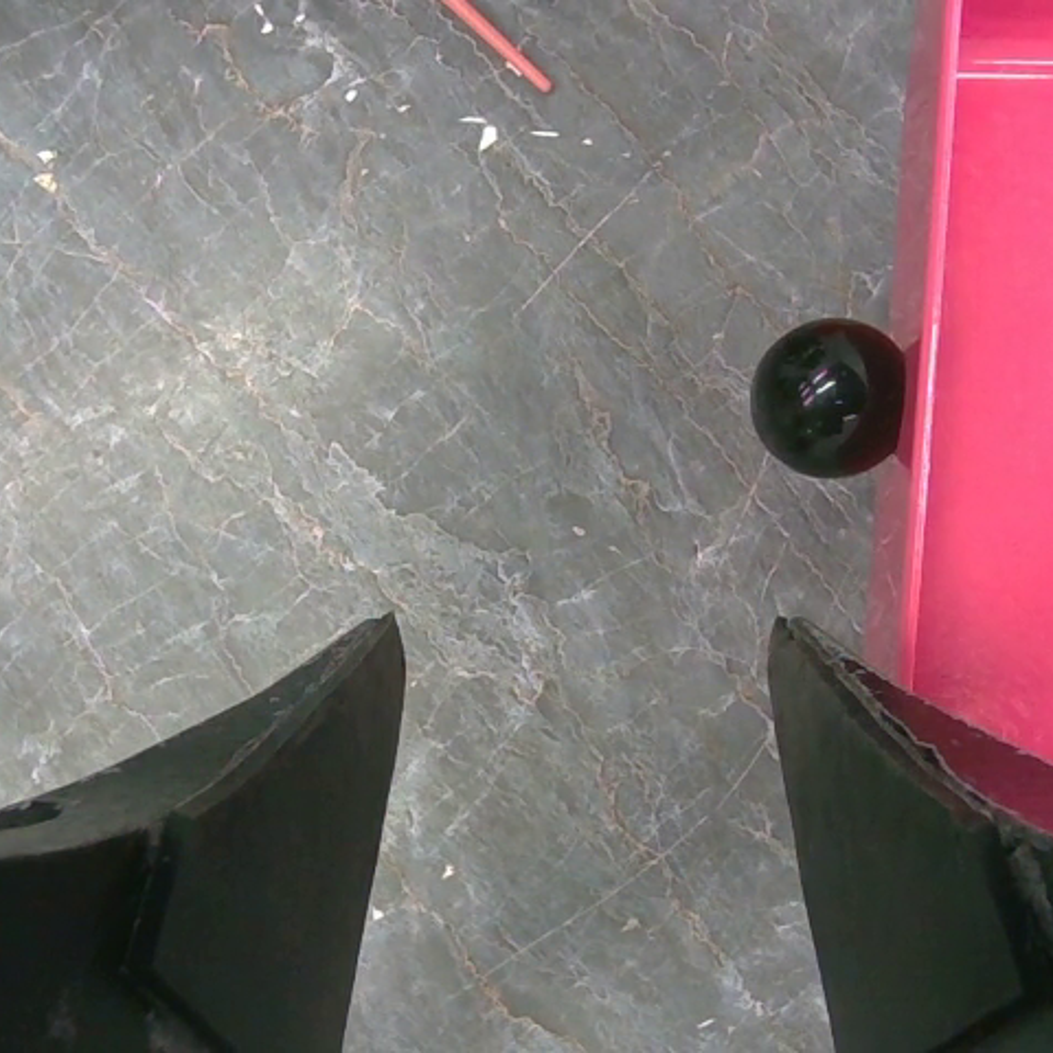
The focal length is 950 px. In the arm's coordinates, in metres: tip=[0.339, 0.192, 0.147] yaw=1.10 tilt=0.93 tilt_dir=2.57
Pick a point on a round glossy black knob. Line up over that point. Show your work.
Round glossy black knob: at (828, 374)
Where the gripper would land: (529, 601)
Error right in the picture ≈ 0.047 m
Error up in the picture ≈ 0.046 m
Picture right, in the arm's axes = (cos(yaw), sin(yaw)) = (cos(1.10), sin(1.10)) = (0.454, 0.891)
Picture up, in the arm's axes = (-sin(yaw), cos(yaw)) = (-0.891, 0.454)
Move = error right × picture right + error up × picture up = 0.047 × (0.454, 0.891) + 0.046 × (-0.891, 0.454) = (-0.020, 0.063) m
New position = tip + move = (0.339, 0.192) + (-0.020, 0.063) = (0.319, 0.255) m
Length of the move = √((-0.020)² + 0.063²) = 0.066 m
Lined up before moving (within 0.02 m)? 0.066 ≥ 0.02, so no
